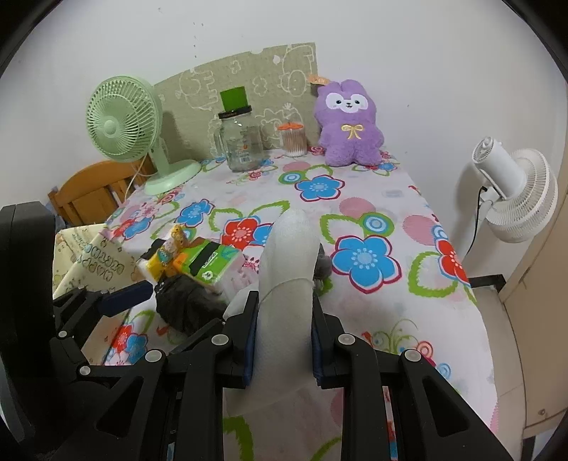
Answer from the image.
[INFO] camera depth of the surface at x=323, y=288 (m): 0.209
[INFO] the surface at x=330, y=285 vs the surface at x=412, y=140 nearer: surface at x=330, y=285
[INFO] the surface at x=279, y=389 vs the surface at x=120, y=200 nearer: surface at x=279, y=389
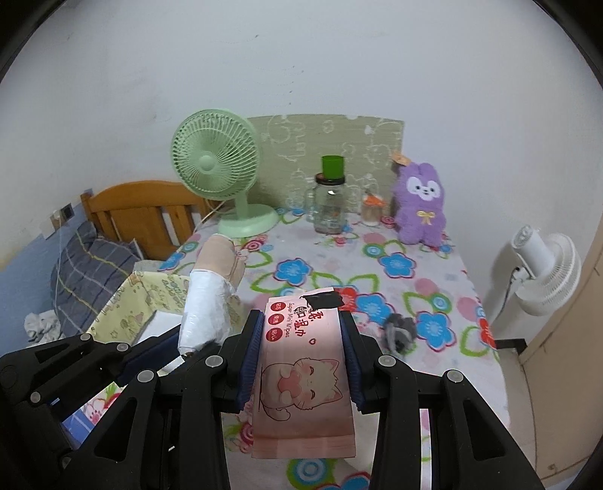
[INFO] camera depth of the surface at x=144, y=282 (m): 0.325
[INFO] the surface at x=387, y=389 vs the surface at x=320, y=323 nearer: surface at x=387, y=389
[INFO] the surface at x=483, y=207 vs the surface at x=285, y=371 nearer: surface at x=285, y=371
